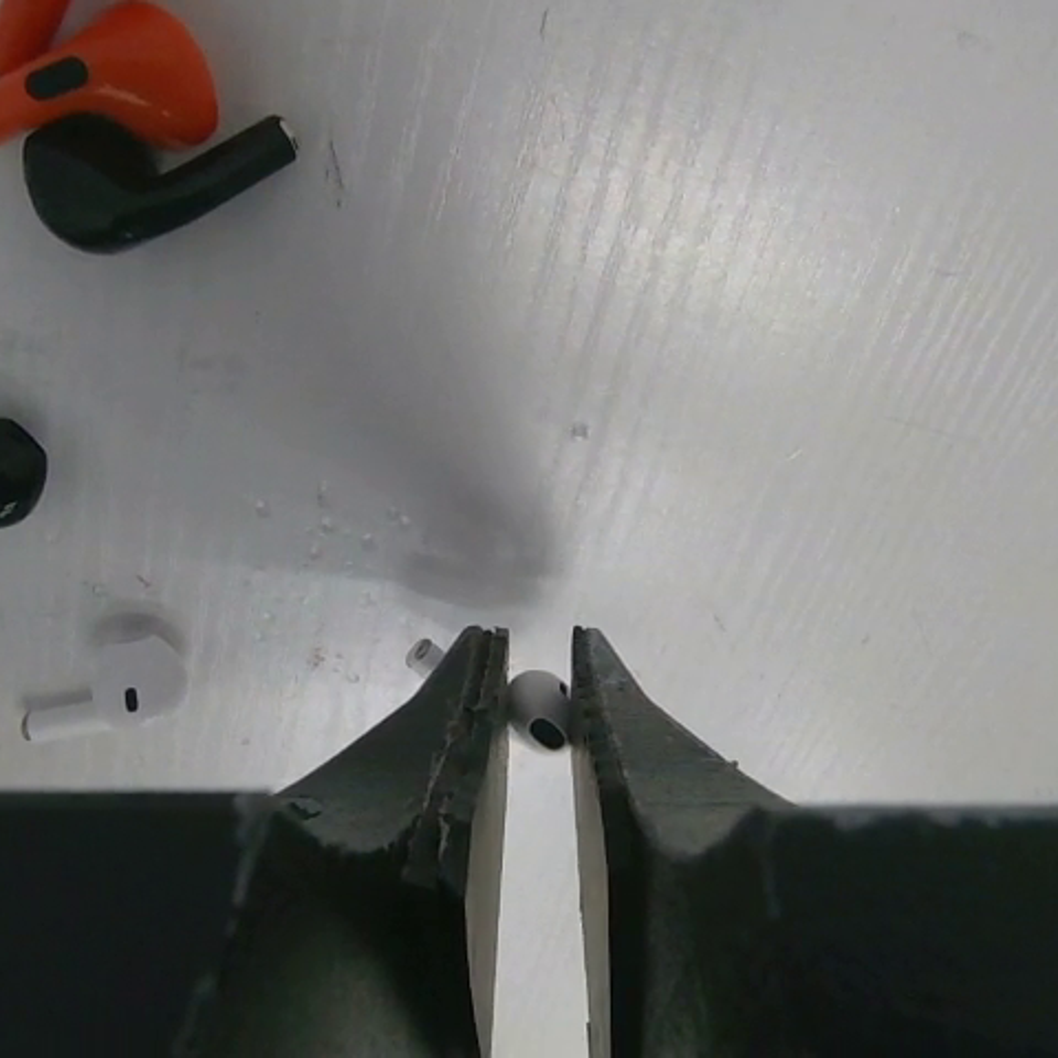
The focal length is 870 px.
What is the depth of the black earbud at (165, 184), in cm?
10.3
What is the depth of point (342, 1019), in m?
0.050
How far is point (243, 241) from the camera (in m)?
0.120
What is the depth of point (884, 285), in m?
0.141
